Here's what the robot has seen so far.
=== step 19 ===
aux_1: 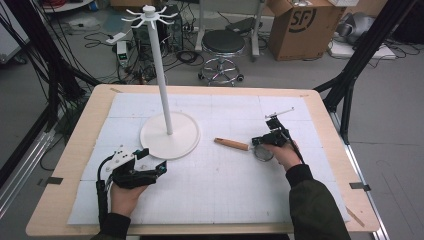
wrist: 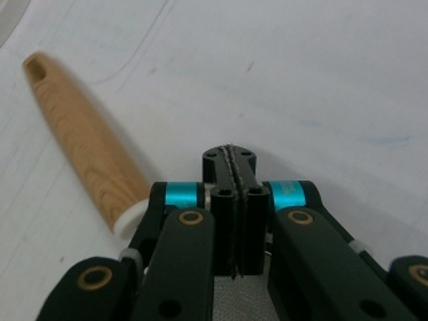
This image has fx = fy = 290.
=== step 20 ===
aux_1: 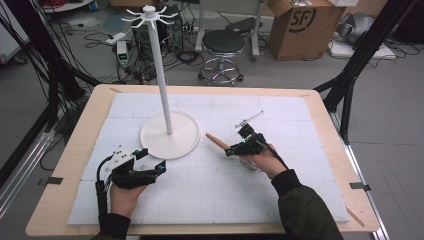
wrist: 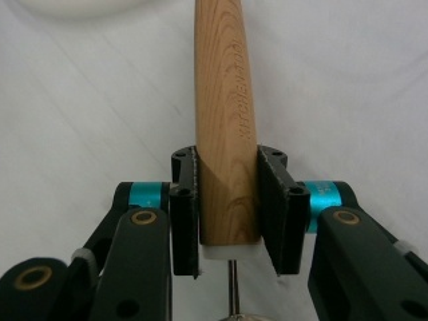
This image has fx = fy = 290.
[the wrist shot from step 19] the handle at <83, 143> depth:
13 cm.
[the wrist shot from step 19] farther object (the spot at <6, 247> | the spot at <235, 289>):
The spot at <6, 247>.
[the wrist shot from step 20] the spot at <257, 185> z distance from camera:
9 cm.
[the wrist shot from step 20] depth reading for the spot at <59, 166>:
15 cm.
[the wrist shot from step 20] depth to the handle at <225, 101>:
10 cm.
